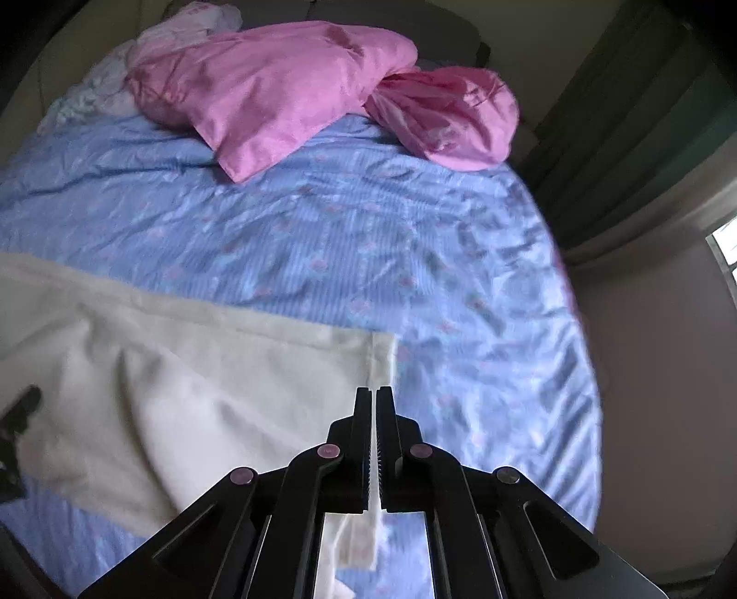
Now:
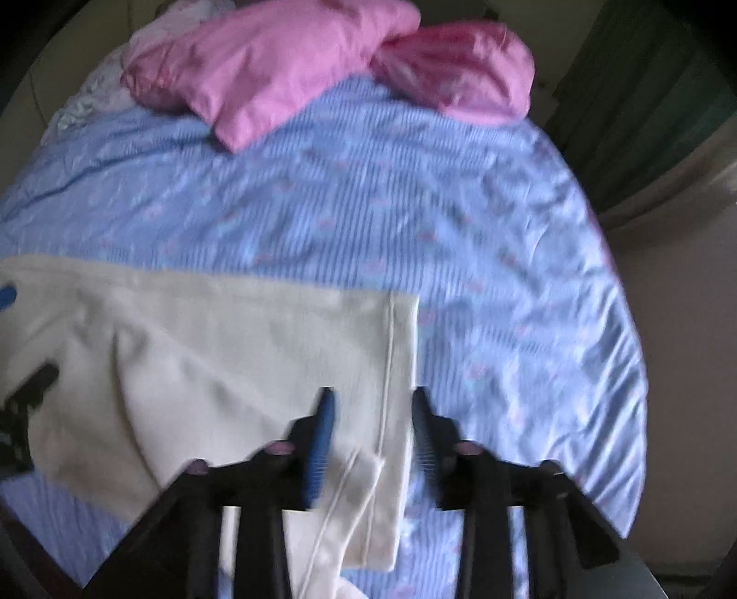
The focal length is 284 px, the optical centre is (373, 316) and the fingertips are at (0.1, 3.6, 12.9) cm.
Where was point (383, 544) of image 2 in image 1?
[365, 546]
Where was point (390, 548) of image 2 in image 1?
[371, 550]
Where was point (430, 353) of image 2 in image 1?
[403, 384]
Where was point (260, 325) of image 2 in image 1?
[259, 353]
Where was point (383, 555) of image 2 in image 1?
[365, 556]
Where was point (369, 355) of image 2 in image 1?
[353, 384]
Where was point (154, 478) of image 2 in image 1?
[162, 487]
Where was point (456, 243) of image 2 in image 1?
[431, 287]
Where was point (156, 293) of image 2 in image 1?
[162, 316]
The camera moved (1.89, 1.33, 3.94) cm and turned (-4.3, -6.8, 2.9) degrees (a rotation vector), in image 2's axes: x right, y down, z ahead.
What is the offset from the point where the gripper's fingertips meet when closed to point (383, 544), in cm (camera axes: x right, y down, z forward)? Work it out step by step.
Same point in image 1: (365, 546)
Lens distortion: too large to triangulate
Depth ≈ 16.8 cm
Right of the camera ≈ 0.8 cm
Down from the camera ≈ 17.7 cm
From the fingertips = (right, down, depth) − fingertips = (0.8, 17.7, 16.8) − (0.1, 3.6, 12.9) = (0.7, 14.1, 3.9) cm
Between the fingers? no
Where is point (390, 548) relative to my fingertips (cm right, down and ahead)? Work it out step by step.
Same point in image 1: (371, 550)
Lens distortion: too large to triangulate
Depth ≈ 16.6 cm
Right of the camera ≈ 1.3 cm
Down from the camera ≈ 18.0 cm
From the fingertips = (right, down, depth) − fingertips = (1.3, 18.0, 16.6) − (0.1, 3.6, 12.9) = (1.2, 14.4, 3.7) cm
Between the fingers? no
